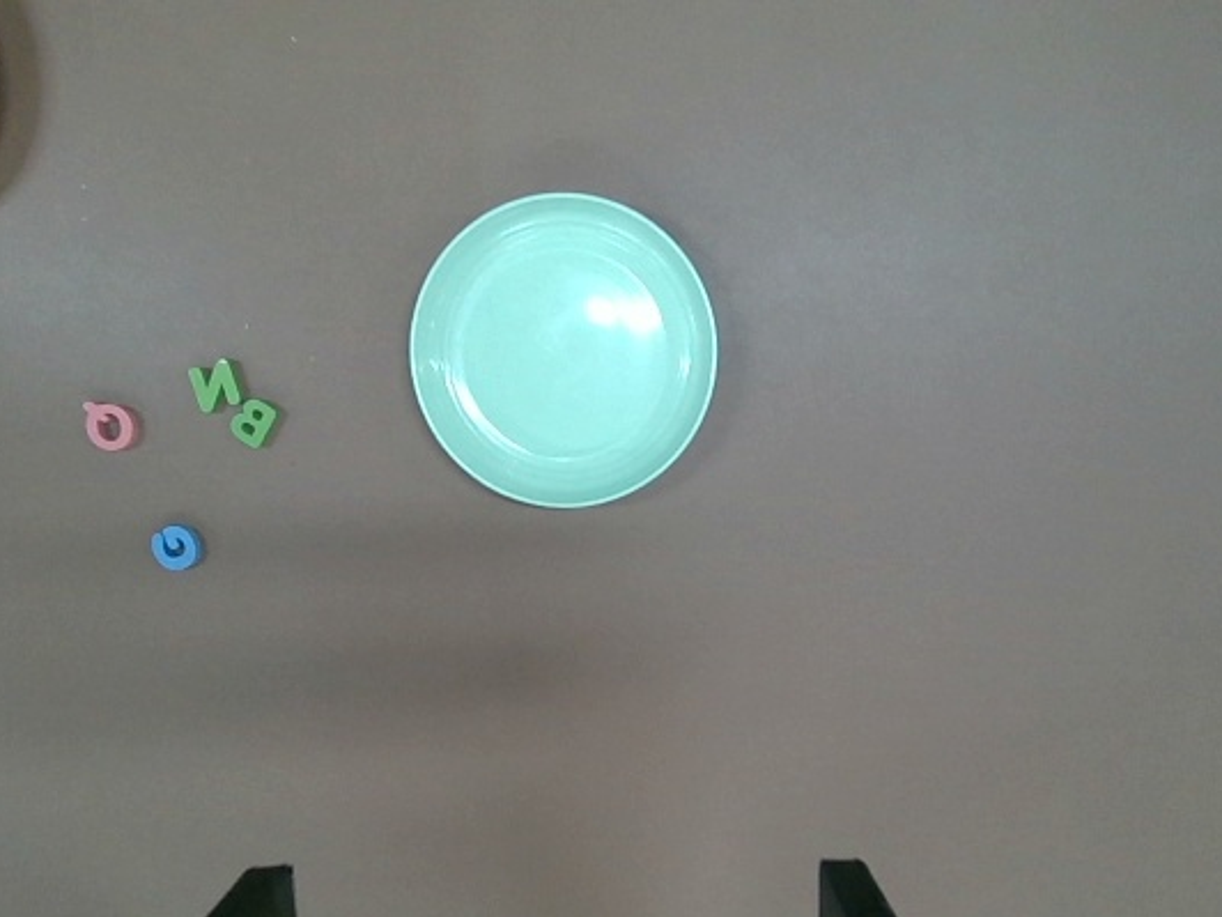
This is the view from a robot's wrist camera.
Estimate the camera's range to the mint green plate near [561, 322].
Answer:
Approximately 0.587m.
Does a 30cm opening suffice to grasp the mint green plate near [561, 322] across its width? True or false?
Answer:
True
